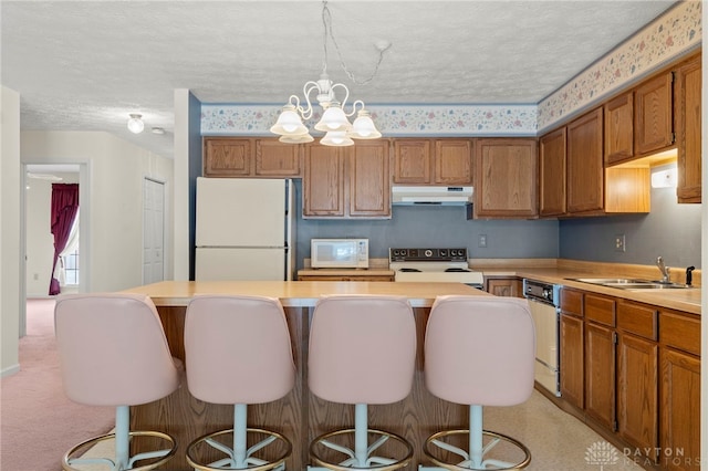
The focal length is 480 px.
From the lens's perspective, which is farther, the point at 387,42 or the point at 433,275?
the point at 433,275

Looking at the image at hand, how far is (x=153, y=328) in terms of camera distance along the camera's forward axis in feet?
6.09

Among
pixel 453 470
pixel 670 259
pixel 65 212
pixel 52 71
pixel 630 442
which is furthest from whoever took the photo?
pixel 65 212

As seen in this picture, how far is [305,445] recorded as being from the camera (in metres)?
2.34

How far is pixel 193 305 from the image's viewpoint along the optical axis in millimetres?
1845

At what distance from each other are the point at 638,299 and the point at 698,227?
2.63ft

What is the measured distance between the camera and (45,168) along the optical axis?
8.12 meters

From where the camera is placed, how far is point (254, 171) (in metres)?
4.53

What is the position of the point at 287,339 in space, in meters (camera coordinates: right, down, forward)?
(-0.26, 0.41, 1.87)

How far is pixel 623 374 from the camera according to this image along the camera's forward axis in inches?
100

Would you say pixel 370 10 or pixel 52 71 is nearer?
pixel 370 10

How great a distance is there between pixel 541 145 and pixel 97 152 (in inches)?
195

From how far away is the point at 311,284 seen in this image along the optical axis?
266cm

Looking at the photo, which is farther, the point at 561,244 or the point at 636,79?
the point at 561,244

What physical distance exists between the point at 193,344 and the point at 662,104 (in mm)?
2699

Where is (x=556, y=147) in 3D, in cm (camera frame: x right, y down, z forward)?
(174, -75, 408)

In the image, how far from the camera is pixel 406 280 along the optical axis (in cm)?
422

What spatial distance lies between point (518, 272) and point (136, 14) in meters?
3.39

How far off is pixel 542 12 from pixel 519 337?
6.28 feet

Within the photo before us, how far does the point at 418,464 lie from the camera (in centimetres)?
232

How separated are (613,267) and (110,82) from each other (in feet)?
13.9

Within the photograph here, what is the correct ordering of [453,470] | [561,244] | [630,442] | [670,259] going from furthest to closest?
[561,244], [670,259], [630,442], [453,470]

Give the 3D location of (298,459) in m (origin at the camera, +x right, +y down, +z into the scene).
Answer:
(-0.27, 1.10, 2.33)
